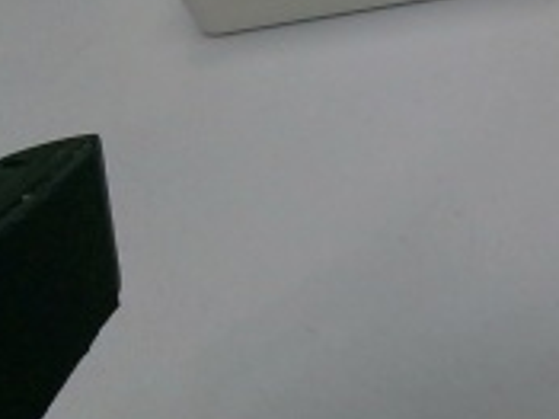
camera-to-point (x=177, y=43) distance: 0.29 m
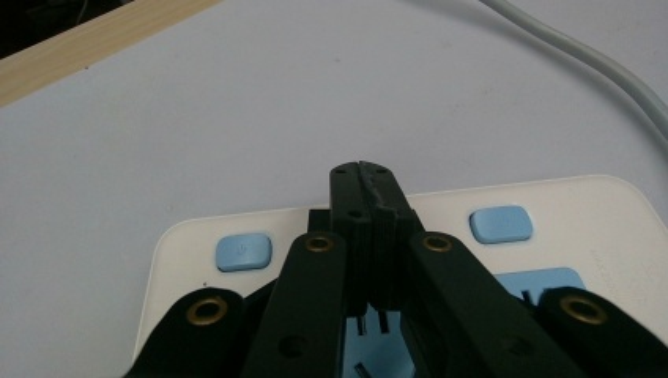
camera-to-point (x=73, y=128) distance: 0.19 m
